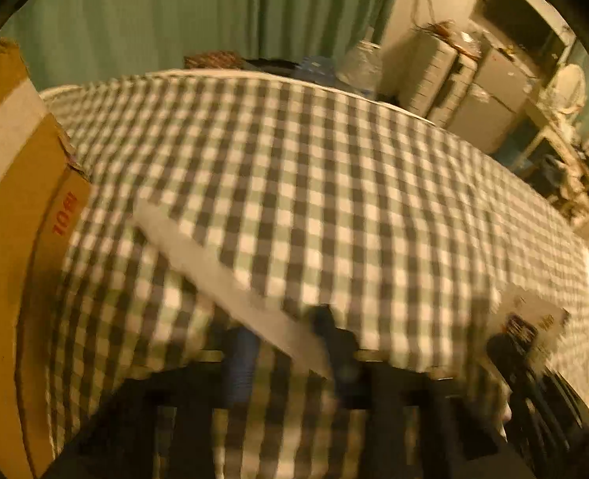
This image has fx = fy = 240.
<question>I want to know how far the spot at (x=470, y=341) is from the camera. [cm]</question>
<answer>11.7</answer>
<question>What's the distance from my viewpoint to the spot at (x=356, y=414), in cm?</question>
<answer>9.8</answer>
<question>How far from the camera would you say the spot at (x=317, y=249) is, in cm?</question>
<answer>13.1</answer>
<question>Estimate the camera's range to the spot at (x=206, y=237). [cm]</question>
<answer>12.3</answer>
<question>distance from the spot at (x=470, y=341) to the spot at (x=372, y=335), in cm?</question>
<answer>7.6</answer>
